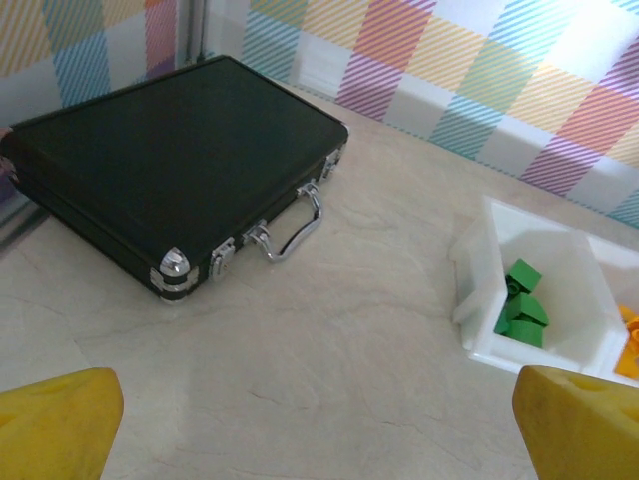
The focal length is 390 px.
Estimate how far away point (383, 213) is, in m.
0.493
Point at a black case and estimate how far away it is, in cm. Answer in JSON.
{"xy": [172, 169], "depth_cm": 34.6}
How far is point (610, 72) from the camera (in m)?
0.549
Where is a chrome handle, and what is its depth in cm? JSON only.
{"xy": [258, 234], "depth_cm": 37.3}
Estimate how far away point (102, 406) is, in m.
0.085
